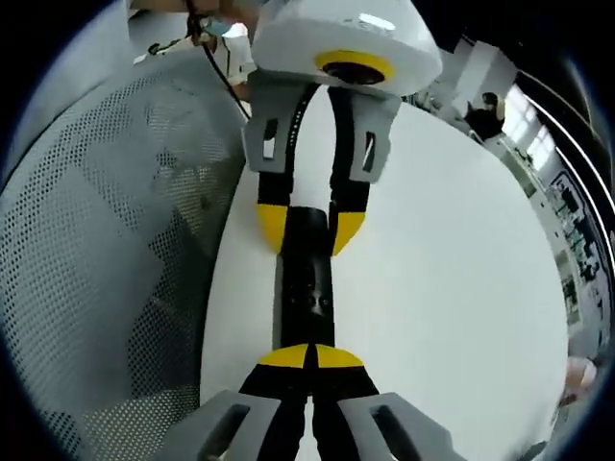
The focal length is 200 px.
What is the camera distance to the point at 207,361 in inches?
4.65

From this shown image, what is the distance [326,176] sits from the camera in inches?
9.10

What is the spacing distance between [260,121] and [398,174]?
23.0 centimetres

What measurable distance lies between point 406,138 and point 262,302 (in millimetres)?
408

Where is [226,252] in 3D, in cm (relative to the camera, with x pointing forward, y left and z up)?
(16.4, 7.1, -0.7)

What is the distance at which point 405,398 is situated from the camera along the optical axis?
125 millimetres

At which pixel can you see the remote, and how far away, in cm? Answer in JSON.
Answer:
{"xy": [307, 288], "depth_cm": 15.0}

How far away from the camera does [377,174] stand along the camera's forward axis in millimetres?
130

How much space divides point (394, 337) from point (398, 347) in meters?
0.01

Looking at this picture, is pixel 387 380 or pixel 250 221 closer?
pixel 387 380

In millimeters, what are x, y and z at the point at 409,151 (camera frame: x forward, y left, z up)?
(317, -190, 175)

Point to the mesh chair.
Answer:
(96, 241)

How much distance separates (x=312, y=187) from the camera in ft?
0.71

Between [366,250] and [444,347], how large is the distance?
0.14 m

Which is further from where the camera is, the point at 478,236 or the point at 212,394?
the point at 478,236

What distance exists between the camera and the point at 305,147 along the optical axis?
254 mm

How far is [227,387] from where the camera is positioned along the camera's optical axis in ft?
0.37

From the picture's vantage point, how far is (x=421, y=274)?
189 millimetres

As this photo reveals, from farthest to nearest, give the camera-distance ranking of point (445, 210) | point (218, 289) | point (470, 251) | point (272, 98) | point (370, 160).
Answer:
point (445, 210) → point (470, 251) → point (218, 289) → point (370, 160) → point (272, 98)
